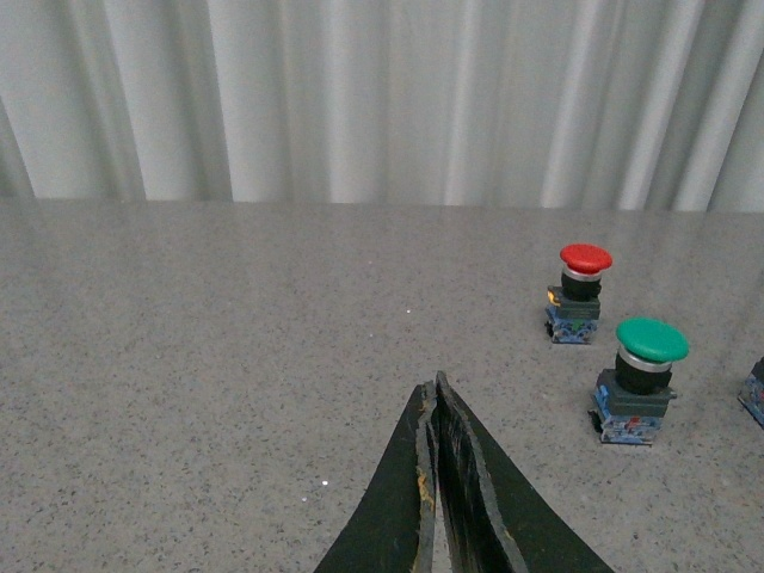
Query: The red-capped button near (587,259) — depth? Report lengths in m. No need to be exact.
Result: 0.35 meters.
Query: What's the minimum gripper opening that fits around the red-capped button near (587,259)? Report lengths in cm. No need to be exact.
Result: 4 centimeters.
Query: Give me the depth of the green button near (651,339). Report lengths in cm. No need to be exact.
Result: 27 centimeters.
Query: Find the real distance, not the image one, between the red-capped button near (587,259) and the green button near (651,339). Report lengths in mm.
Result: 96 millimeters.
